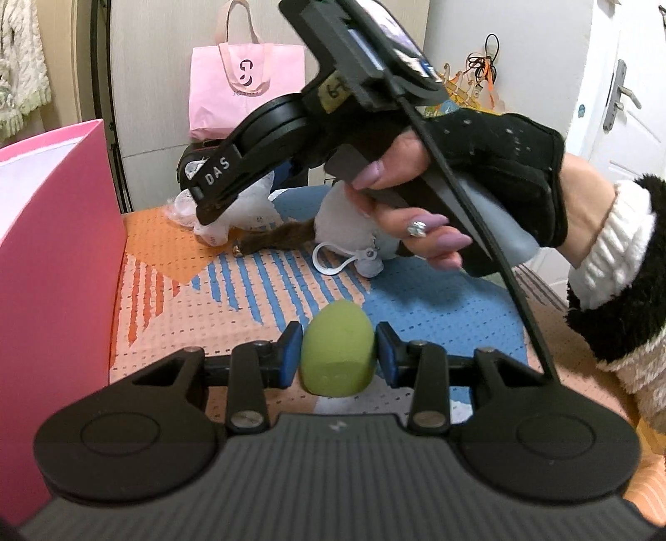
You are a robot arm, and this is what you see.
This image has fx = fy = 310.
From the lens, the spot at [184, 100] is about 74 centimetres away.
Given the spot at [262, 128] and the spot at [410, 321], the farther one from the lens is the spot at [410, 321].
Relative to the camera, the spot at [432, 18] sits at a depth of 87 centimetres.
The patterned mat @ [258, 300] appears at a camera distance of 20 centimetres.
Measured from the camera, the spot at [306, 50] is 80 centimetres away.
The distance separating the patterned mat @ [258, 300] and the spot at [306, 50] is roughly 89 centimetres.
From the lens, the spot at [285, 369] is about 10 centimetres away.
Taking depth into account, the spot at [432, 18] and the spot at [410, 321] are 119 centimetres apart.
